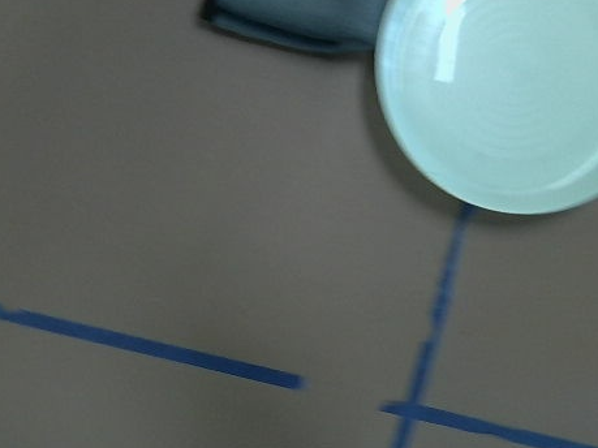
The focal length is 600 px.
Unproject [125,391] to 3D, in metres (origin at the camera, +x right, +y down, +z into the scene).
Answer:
(-0.109, 0.105, 0.374)

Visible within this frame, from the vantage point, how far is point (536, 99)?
15.44 inches

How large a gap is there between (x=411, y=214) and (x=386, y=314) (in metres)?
0.066

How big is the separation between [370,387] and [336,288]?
0.067m

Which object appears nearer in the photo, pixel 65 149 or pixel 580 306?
pixel 65 149

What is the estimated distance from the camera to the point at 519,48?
0.393 m

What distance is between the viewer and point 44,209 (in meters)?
0.371

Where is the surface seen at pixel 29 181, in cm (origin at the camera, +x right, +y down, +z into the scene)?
(-16.8, -2.6, 37.1)

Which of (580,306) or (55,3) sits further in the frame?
(580,306)

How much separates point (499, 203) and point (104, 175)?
0.247 meters

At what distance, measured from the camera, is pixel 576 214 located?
1.303ft

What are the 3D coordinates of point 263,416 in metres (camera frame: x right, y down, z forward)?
(-0.022, 0.123, 0.380)

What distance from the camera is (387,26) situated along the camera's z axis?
0.382 meters

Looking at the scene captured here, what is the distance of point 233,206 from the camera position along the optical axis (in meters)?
0.380

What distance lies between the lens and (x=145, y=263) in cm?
37.5

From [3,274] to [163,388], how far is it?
123 mm

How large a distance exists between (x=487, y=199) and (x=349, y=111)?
0.102m

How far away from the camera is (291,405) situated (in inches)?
15.01

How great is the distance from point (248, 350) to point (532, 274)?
190 millimetres

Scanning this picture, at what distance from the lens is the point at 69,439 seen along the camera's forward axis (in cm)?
37.1
